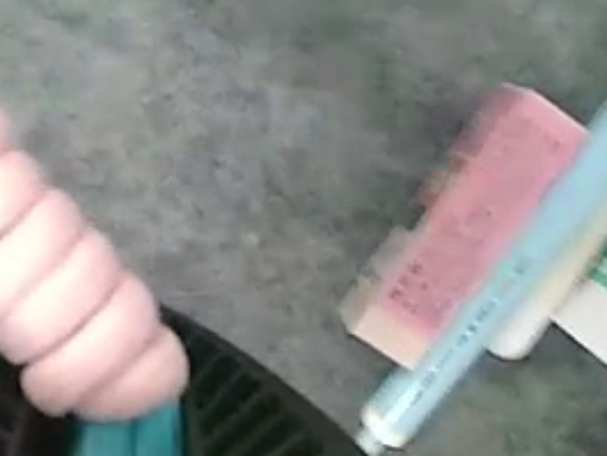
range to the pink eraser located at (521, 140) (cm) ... 20.1
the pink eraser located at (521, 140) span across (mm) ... 17
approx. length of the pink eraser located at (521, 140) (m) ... 0.059
